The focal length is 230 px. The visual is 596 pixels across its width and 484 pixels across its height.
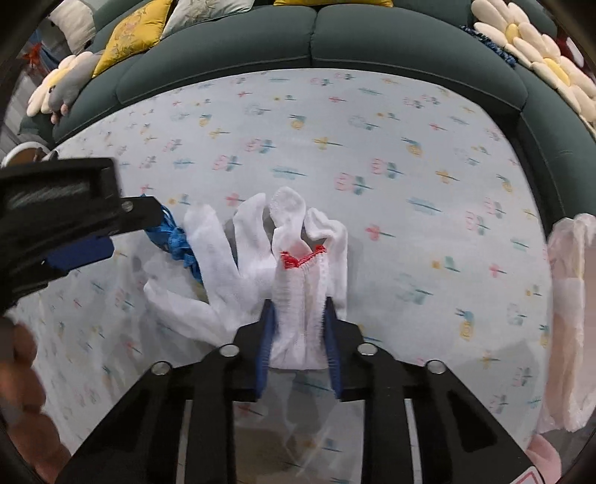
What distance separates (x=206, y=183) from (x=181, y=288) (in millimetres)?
81

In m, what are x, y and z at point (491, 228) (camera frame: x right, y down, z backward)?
(0.144, -0.017, -0.130)

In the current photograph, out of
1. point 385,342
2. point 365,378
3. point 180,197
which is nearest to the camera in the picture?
point 365,378

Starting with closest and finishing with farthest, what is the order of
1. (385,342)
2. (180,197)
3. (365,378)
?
1. (365,378)
2. (385,342)
3. (180,197)

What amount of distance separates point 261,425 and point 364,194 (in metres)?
0.161

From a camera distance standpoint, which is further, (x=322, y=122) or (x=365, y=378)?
(x=322, y=122)

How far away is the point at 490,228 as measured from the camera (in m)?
0.130

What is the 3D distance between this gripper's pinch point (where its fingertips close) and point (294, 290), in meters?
0.024

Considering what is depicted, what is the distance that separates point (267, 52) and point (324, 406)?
689mm

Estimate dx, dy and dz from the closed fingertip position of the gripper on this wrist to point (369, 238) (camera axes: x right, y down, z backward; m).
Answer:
(0.041, -0.044, -0.008)

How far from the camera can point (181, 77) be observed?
475 mm

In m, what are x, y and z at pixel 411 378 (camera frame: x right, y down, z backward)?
(0.039, 0.045, -0.065)

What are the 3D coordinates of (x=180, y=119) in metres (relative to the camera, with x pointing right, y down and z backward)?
(-0.130, -0.144, -0.199)

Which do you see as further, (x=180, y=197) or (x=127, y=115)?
(x=127, y=115)

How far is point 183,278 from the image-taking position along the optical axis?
14.0 centimetres

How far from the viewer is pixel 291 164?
16.0 cm

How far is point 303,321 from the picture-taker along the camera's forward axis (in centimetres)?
11.3

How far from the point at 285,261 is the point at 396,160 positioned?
11.6cm

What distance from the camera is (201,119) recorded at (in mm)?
192

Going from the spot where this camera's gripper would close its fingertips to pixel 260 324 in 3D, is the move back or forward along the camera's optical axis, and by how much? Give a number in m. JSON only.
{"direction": "back", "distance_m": 0.035}

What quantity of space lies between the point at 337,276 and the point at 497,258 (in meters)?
0.123

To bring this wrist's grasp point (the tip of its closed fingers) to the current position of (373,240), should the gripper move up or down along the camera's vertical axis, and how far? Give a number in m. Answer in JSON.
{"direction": "up", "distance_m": 0.043}

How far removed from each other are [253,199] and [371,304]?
0.094 meters

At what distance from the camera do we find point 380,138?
0.531 feet

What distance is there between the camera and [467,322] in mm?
113

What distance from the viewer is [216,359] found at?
69 millimetres
